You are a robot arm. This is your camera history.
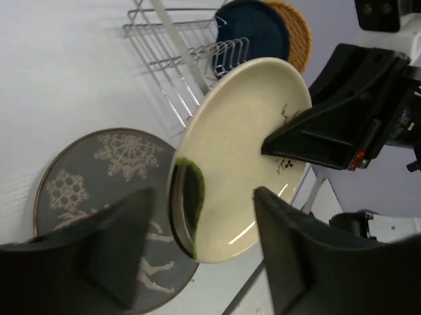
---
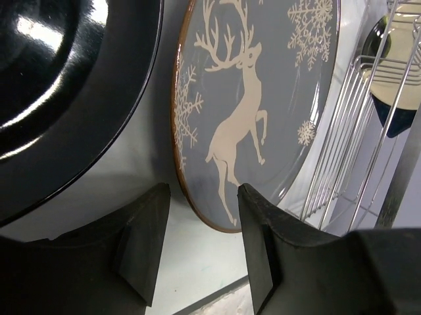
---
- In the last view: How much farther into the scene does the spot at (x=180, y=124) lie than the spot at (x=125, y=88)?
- 23 millimeters
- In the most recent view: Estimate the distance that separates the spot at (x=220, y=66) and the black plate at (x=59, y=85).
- 84 millimeters
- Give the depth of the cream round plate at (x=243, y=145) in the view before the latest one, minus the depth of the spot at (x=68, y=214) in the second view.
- 83 millimeters
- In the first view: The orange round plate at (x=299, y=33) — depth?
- 491 millimeters
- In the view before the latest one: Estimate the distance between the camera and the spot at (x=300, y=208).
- 625 millimeters
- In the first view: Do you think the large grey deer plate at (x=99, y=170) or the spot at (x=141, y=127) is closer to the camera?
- the large grey deer plate at (x=99, y=170)
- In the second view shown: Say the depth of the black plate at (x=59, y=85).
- 83 millimeters
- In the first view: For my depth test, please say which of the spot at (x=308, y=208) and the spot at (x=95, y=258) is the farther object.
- the spot at (x=308, y=208)
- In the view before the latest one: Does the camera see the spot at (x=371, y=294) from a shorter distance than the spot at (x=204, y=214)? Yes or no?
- yes
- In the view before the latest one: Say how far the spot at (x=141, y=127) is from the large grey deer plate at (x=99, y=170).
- 97 millimeters
